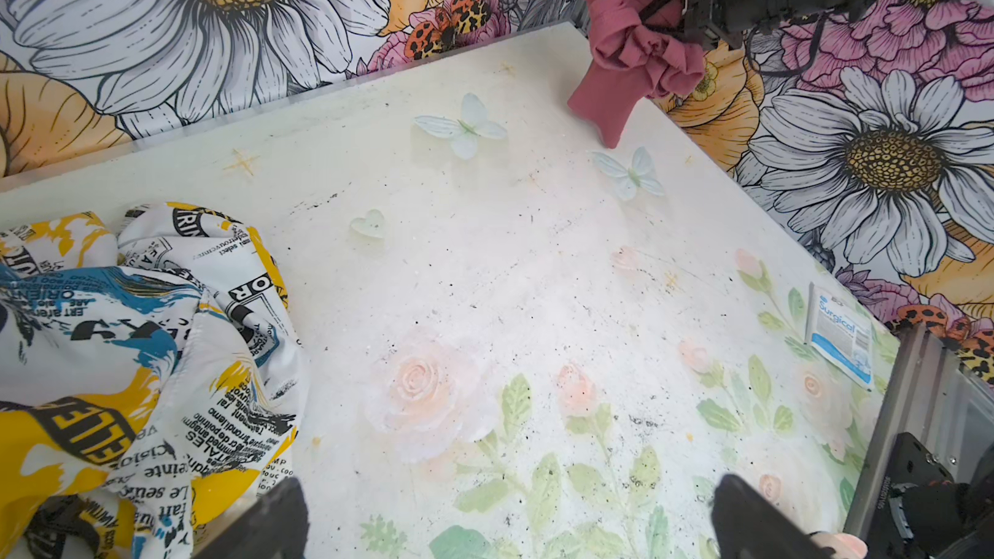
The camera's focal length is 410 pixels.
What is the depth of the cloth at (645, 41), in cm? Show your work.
Actual size ≈ 12.3 cm
Endpoints: (589, 35), (702, 48)
Size in pixels = √((702 − 589)² + (48 − 35)²) = 114 px
Depth = focal length × actual size / size in pixels = 410 × 12.3 / 114 = 44.2 cm
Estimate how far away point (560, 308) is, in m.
0.45
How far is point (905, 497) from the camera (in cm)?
43.6
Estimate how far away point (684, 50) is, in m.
0.45
